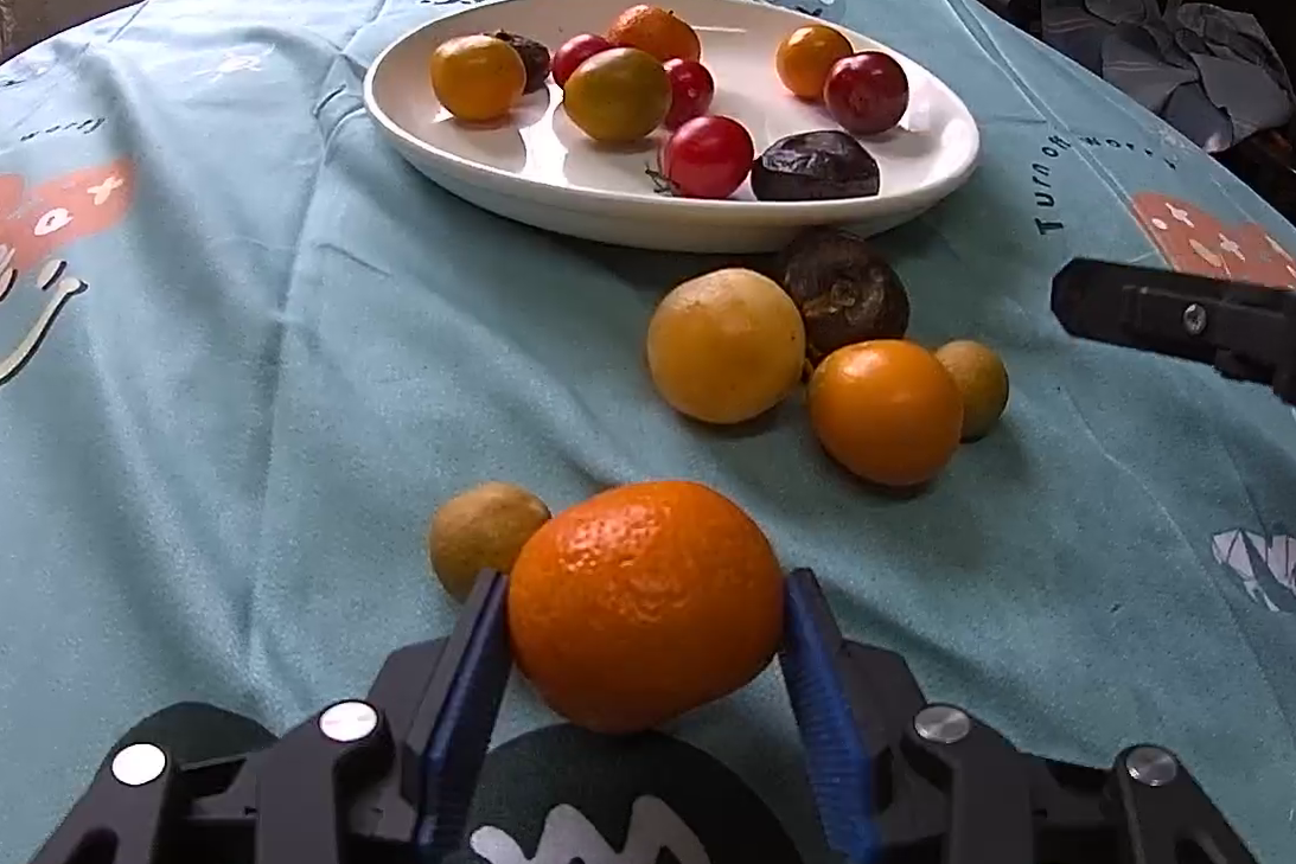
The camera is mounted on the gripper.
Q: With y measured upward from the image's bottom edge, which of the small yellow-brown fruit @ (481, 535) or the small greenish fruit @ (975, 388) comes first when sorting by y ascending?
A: The small yellow-brown fruit.
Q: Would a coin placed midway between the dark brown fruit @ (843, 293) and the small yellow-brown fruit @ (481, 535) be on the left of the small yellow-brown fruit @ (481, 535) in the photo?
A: No.
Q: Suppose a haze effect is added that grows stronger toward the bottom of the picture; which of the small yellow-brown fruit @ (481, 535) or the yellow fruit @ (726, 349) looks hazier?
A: The small yellow-brown fruit.
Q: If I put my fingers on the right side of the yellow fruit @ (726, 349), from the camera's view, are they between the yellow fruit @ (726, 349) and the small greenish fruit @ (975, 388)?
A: Yes.
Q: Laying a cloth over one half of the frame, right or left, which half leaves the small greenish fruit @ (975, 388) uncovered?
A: Left.
